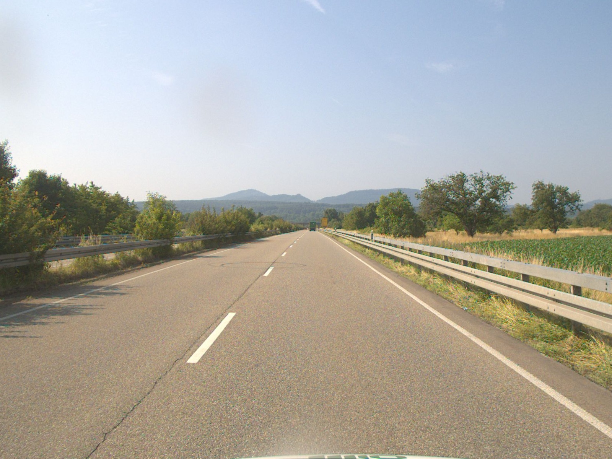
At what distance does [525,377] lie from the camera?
630 cm

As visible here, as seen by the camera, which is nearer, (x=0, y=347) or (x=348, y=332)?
(x=0, y=347)

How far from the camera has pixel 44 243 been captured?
15.1 meters

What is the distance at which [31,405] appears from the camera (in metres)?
5.38

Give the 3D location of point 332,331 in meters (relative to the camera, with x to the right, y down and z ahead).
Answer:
(0.40, 1.45, 9.23)

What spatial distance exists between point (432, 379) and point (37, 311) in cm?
772

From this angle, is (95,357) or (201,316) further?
(201,316)

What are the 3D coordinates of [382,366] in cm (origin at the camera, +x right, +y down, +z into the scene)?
(85, 144, 680)

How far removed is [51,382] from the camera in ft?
20.1

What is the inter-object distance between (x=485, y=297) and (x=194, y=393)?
25.5ft

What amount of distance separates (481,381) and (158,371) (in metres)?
3.35

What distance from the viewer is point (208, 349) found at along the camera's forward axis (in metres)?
7.73

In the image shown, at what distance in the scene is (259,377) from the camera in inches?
251

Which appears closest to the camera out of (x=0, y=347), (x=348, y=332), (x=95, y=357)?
(x=95, y=357)

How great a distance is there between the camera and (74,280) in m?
17.6

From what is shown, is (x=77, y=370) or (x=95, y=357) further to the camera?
(x=95, y=357)

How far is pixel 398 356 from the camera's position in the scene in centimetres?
740

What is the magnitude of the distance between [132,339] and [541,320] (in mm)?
6019

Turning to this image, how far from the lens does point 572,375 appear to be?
643 cm

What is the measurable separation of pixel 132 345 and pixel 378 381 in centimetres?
347

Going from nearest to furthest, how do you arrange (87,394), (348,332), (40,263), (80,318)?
(87,394)
(348,332)
(80,318)
(40,263)

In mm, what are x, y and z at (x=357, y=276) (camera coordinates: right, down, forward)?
(1575, 1355, 18702)

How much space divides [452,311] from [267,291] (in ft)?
15.9
